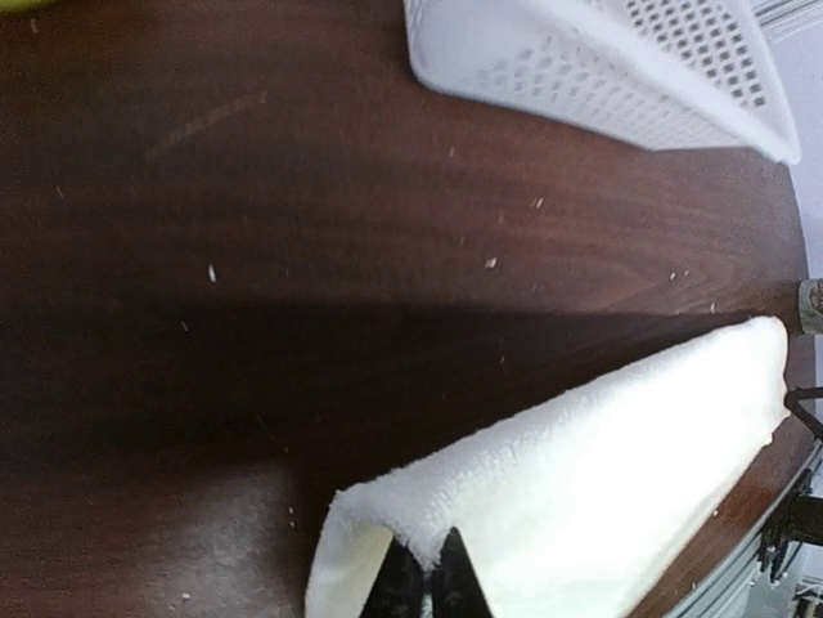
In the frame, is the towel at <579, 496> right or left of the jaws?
right
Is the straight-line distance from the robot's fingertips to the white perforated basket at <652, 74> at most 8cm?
no
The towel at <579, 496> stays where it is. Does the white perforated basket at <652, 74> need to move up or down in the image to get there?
down
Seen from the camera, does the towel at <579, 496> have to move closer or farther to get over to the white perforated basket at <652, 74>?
closer
